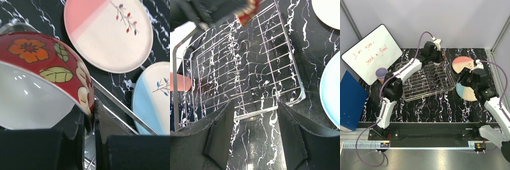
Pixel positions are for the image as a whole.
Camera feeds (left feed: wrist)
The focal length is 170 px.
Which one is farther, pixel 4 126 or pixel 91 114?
pixel 4 126

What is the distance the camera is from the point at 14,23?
285 millimetres

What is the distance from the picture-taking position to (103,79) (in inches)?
12.92

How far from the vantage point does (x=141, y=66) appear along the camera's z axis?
36.7 centimetres

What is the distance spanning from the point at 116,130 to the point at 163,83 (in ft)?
1.111

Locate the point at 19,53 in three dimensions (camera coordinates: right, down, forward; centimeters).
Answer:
(-3.8, -1.9, 9.7)

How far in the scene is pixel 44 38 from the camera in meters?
0.120

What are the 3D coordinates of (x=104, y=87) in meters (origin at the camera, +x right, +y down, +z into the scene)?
(0.040, 0.004, 0.327)

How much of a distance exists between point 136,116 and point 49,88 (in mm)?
222

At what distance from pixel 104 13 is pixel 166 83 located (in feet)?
0.697

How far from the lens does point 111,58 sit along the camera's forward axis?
335mm

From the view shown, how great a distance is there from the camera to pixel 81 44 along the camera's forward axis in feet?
1.033

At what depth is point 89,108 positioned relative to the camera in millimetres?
113

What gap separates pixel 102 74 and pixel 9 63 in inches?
9.89

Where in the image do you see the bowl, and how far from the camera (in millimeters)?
[42, 59], 101 millimeters

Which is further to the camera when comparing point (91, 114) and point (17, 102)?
point (17, 102)

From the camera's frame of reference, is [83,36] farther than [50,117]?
Yes

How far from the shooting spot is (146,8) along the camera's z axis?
0.398 metres
